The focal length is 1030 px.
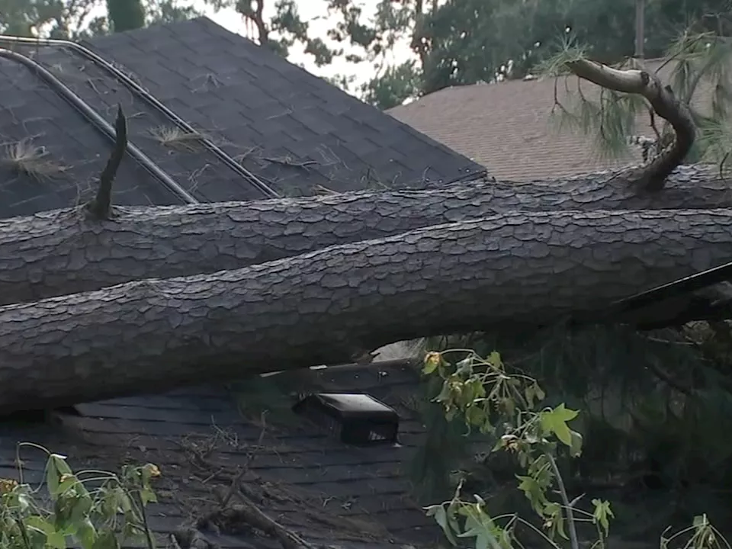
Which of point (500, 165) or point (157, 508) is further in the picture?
point (500, 165)

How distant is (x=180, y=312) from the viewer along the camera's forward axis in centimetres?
276

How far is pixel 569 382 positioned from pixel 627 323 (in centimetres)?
23

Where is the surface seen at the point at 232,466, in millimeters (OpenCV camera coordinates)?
(-415, 594, 3201)

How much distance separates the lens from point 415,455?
10.6ft

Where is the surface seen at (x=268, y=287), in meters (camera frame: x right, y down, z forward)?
(-0.27, 0.03, 2.82)

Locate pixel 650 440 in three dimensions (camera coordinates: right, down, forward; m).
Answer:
(0.86, 0.50, 3.14)

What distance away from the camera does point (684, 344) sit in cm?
313

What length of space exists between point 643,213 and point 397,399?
1.48 meters

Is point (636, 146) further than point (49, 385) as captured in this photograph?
Yes

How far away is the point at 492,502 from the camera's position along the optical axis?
293 cm

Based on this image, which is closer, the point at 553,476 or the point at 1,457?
the point at 553,476

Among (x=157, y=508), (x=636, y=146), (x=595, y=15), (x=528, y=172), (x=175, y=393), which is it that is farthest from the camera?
(x=595, y=15)

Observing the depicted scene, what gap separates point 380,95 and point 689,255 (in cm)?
2103

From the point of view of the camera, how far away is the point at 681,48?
13.6ft

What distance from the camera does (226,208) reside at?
350cm

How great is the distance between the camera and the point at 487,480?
3100mm

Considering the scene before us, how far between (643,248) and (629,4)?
14.7 metres

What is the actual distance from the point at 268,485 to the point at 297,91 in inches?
157

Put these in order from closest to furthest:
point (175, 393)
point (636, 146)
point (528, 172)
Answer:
point (175, 393) < point (636, 146) < point (528, 172)

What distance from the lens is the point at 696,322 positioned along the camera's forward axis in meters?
3.14

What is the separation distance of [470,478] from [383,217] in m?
0.92

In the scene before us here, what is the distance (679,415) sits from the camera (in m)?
3.08
